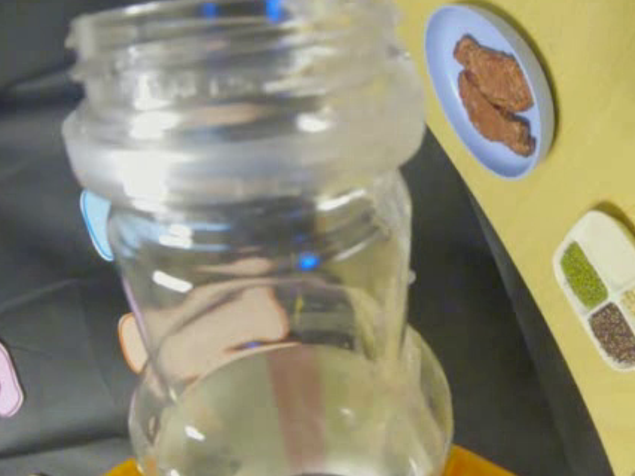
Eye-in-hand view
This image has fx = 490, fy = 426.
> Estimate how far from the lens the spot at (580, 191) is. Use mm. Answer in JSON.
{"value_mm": 389}
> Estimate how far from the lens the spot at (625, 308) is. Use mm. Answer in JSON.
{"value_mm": 360}
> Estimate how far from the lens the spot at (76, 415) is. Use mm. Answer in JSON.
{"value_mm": 752}
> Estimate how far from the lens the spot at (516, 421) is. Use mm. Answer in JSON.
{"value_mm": 648}
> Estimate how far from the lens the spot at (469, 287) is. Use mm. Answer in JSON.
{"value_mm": 714}
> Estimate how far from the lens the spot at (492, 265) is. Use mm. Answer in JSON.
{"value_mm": 719}
